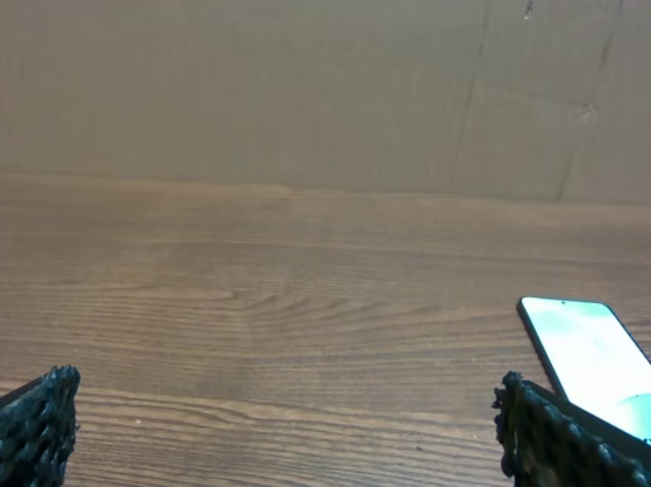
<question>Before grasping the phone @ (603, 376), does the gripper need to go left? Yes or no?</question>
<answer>no</answer>
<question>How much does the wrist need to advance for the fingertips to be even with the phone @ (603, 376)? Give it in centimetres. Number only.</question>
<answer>16.8</answer>
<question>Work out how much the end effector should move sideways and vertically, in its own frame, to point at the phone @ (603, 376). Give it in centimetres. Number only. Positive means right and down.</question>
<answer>22.0, 15.1</answer>
